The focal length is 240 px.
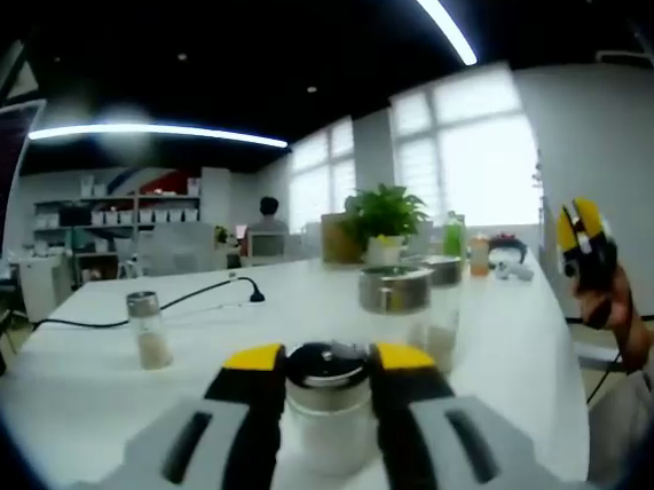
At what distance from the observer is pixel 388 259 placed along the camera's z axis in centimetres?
92.9

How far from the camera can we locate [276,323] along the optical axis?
1.277 feet

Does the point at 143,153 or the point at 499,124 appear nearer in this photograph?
the point at 499,124

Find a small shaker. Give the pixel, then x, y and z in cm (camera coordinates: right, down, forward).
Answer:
(146, 330), at (-20.5, 9.8, 20.2)

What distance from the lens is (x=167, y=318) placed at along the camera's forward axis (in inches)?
14.64

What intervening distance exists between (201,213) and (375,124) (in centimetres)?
375.7

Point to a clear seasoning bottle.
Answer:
(329, 420)

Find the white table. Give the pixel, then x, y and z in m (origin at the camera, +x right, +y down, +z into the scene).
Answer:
(506, 346), at (0.231, 0.133, 0.224)

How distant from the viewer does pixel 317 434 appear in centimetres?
10.4

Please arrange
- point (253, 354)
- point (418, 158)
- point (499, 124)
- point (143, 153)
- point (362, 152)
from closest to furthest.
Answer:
point (253, 354) < point (499, 124) < point (418, 158) < point (362, 152) < point (143, 153)

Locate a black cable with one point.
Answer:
(196,293)

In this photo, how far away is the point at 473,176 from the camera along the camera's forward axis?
205.3 centimetres

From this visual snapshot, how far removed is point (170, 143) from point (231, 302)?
4892 millimetres

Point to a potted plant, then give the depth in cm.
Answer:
[383, 218], 99.9 cm

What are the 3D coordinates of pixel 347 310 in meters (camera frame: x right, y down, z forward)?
(0.040, 0.128, 0.453)

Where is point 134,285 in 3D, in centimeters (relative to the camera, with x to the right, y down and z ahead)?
(-66.5, 14.5, 62.3)

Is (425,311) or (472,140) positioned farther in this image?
(472,140)

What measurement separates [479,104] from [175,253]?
9.949 feet

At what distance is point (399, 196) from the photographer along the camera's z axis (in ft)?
3.390

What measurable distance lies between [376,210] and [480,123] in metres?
1.989

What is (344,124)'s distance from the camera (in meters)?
3.364

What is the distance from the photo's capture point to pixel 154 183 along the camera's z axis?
388.0 cm
